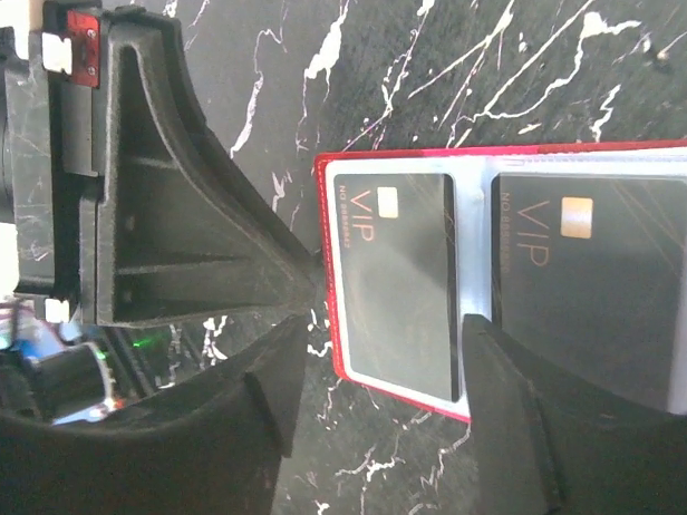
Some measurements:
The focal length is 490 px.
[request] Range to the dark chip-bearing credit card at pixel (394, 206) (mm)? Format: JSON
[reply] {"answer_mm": 175}
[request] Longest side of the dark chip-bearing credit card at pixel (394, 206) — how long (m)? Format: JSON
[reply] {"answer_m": 0.084}
